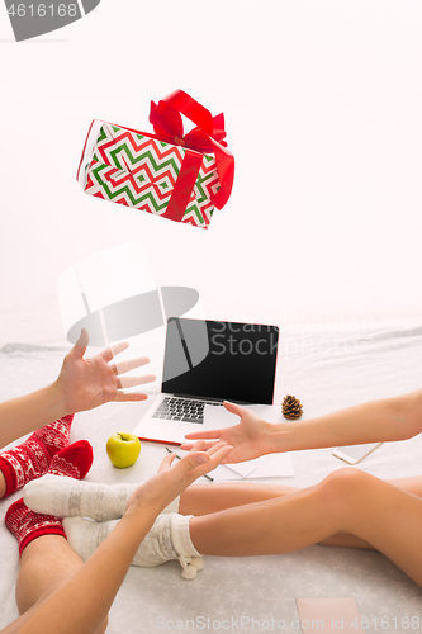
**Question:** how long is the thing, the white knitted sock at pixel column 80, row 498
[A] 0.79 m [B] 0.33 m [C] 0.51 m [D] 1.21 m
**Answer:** B

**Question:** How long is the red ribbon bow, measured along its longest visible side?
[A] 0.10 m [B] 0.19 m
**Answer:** B

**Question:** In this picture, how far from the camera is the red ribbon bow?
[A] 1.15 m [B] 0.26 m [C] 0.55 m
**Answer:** A

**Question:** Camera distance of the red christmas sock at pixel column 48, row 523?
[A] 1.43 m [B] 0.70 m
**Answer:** A

